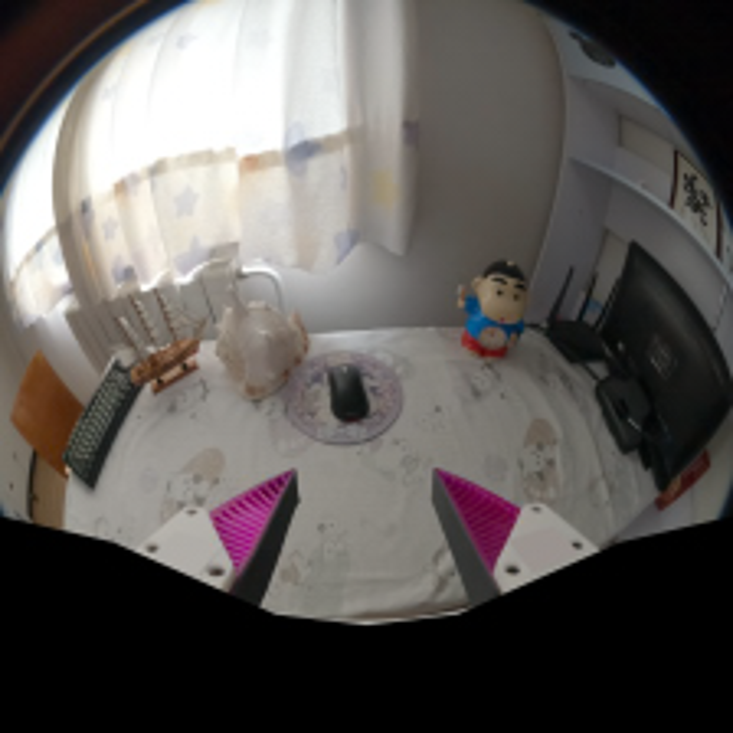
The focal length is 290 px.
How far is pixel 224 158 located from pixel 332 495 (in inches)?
31.01

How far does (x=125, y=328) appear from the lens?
38.5 cm

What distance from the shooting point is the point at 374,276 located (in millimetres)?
848

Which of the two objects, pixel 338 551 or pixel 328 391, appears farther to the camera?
pixel 328 391

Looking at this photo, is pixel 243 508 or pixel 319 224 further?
pixel 319 224

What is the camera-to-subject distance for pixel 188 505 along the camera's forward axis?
0.363 metres

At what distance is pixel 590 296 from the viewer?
651 millimetres

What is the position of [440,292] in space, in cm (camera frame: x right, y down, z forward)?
(23.8, -23.7, 89.3)

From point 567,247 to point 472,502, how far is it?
3.217ft

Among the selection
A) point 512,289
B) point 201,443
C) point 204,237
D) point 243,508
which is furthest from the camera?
point 204,237

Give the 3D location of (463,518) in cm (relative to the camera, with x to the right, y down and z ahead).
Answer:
(3.9, 6.2, 10.0)

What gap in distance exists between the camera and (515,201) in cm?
65.4

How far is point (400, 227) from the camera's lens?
64.5cm

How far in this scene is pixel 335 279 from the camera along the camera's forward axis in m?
0.851

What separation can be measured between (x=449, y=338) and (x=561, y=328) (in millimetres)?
354

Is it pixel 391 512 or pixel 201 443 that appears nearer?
pixel 391 512

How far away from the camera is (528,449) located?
0.468 meters

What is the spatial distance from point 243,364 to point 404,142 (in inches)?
22.73

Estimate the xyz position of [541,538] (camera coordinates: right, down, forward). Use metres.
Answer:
(0.062, 0.061, 0.073)

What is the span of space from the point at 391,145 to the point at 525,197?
0.437 metres

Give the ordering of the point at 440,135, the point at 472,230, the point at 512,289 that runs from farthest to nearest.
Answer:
the point at 472,230 → the point at 440,135 → the point at 512,289

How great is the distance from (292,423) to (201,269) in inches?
20.95

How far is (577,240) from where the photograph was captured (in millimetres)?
694
